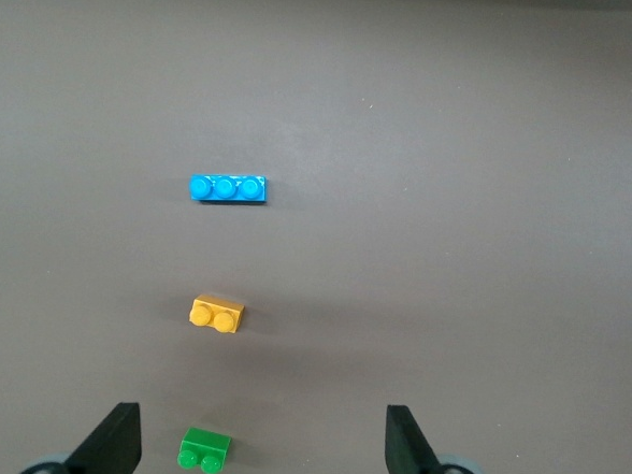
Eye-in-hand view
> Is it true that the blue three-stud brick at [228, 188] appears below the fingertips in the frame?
no
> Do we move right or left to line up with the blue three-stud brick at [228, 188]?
left
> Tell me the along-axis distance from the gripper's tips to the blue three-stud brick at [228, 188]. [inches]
14.5 in
